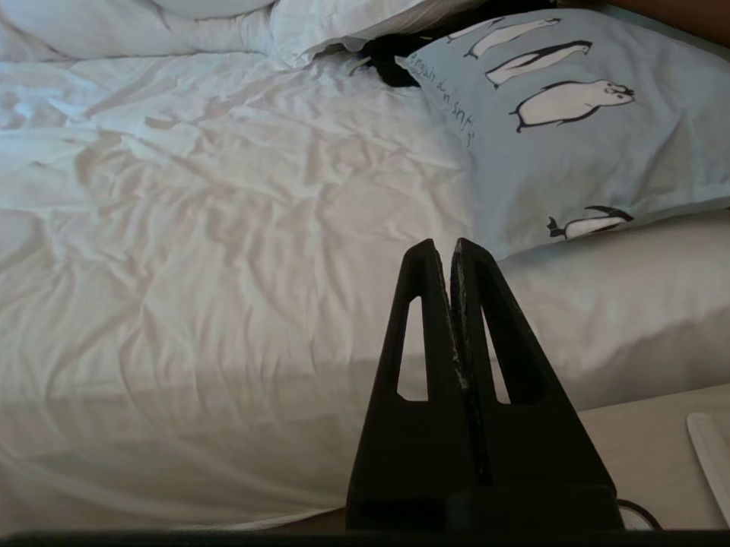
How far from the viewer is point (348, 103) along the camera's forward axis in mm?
884

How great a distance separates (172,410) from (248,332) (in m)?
0.10

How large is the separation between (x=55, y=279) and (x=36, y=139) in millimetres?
450

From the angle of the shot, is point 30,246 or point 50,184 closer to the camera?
point 30,246

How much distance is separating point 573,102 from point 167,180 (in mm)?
528

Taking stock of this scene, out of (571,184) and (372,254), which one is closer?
(571,184)

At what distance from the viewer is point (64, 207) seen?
0.67 metres

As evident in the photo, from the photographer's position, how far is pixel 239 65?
1127 mm

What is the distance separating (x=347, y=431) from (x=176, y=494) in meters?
0.19

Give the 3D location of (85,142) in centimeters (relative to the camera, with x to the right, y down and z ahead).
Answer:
(-44.4, -20.9, 82.9)

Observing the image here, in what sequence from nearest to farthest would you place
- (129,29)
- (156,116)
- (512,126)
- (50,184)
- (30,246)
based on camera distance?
(512,126)
(30,246)
(50,184)
(156,116)
(129,29)

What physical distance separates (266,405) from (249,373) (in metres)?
0.03

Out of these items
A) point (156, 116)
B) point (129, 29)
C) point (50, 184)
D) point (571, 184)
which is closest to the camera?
point (571, 184)

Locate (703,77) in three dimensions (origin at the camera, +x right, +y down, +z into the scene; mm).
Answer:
(336, -195, 455)

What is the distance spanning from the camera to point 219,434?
18.67 inches

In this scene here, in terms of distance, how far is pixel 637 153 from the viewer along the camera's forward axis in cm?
43.7

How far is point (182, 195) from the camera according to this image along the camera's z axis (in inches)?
25.83

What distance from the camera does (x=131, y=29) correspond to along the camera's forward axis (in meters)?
1.21

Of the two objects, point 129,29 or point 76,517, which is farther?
point 129,29

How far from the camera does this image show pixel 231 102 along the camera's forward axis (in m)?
0.94

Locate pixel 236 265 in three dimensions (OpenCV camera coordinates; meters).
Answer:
(-0.134, -0.008, 0.533)

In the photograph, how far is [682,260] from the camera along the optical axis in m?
0.47

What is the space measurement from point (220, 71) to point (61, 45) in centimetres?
44.1
